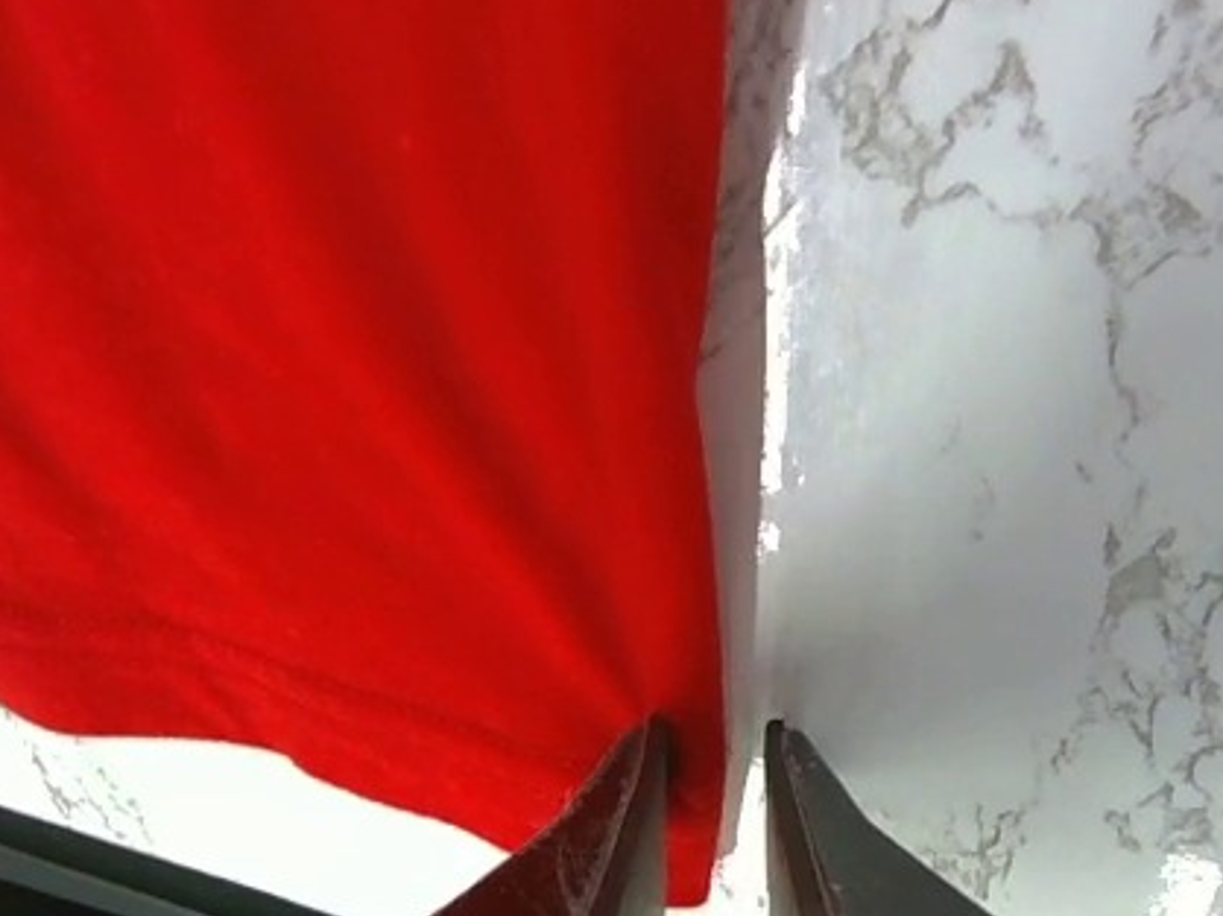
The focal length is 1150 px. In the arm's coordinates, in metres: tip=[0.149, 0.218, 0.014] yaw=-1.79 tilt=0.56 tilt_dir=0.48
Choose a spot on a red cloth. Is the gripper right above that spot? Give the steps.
Red cloth: pixel (256, 232)
Spot straight below the gripper: (719, 745)
Error right in the picture ≈ -0.059 m
Error up in the picture ≈ 0.064 m
Picture right, in the arm's axes = (cos(yaw), sin(yaw)) = (cos(-1.79), sin(-1.79)) = (-0.217, -0.976)
Picture up, in the arm's axes = (-sin(yaw), cos(yaw)) = (0.976, -0.217)
Move = error right × picture right + error up × picture up = -0.059 × (-0.217, -0.976) + 0.064 × (0.976, -0.217) = (0.075, 0.044) m
Target = tip + move = (0.149, 0.218) + (0.075, 0.044) = (0.224, 0.262) m
Length of the move = √(0.075² + 0.044²) = 0.087 m
Lined up (within 0.02 m)? 0.087 ≥ 0.02, so no
